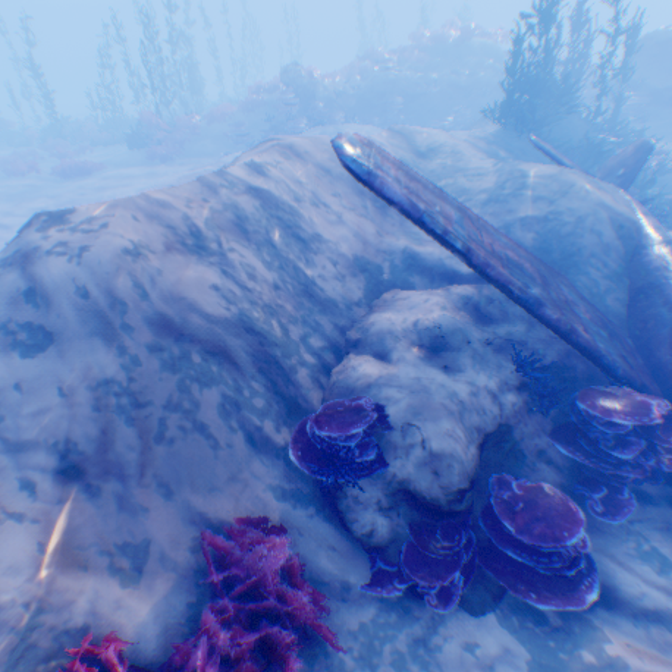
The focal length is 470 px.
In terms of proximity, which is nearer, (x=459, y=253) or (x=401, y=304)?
(x=459, y=253)

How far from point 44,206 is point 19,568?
1796 cm

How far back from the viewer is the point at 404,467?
19.2 ft

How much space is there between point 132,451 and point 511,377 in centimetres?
514

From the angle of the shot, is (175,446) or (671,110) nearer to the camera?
(175,446)

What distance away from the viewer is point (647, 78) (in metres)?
22.9

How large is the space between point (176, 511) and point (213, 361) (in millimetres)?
1807

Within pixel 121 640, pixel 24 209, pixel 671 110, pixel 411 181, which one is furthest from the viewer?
pixel 671 110

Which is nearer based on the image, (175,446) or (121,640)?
(121,640)

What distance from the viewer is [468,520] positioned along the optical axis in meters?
6.12

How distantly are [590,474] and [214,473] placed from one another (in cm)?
514

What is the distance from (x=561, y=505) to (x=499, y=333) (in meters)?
2.90

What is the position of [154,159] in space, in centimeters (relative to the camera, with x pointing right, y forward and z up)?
(-945, 2322, 920)

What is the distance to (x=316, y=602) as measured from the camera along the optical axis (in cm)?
501

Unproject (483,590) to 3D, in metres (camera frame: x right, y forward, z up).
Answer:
(1.68, 5.77, -2.94)

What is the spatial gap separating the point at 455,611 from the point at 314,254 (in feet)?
18.0

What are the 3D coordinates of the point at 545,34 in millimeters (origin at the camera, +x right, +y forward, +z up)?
(6964, 16197, 10203)

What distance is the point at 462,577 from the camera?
5558 millimetres

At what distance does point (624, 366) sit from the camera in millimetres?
7390

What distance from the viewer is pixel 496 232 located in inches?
325

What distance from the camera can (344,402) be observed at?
6173 mm

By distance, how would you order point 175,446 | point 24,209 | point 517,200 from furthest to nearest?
point 24,209, point 517,200, point 175,446

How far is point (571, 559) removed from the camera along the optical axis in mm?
5733
